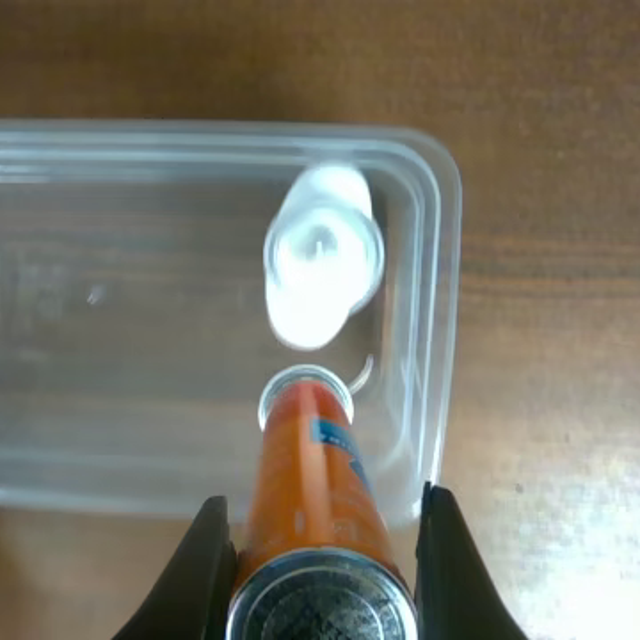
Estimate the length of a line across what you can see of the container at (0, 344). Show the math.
Actual size ≈ 20.6 cm
Opposite edges: (84, 507), (92, 123)
Size in the image = √((92 − 84)² + (507 − 123)²) = 384 px
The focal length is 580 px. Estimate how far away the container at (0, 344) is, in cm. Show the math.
Depth = focal length × actual size ÷ size in the image = 580 × 20.6 ÷ 384 = 31.1 cm
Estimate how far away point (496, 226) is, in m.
0.275
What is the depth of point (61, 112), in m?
0.286
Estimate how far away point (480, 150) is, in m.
0.270
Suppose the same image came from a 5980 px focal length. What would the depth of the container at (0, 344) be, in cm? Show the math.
Depth = focal length × actual size ÷ size in the image = 5980 × 20.6 ÷ 384 = 320.8 cm
